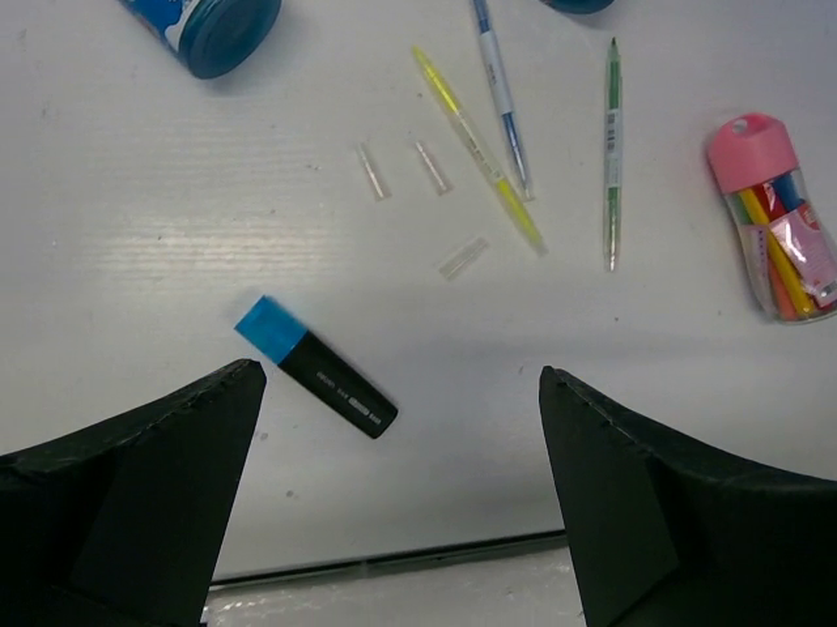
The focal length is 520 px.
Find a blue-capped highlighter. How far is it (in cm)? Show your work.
Location: (317, 382)
Opposite edges: (250, 310), (387, 427)
Span in pixels = √((387 - 250)² + (427 - 310)²) = 180 px
True span ≈ 10.3 cm
Distance = focal length × true span / span in pixels = 520 × 10.3 / 180 = 29.8 cm
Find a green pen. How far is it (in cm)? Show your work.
Location: (614, 149)
Opposite edges: (613, 38), (613, 269)
Span in pixels = 269 - 38 = 231 px
True span ≈ 14.5 cm
Distance = focal length × true span / span in pixels = 520 × 14.5 / 231 = 32.6 cm
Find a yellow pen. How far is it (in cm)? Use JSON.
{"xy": [478, 146], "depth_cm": 30.8}
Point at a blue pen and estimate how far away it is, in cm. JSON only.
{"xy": [500, 98], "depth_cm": 30.7}
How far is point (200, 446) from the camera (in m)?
0.110
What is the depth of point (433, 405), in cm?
31.8
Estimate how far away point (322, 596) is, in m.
0.310
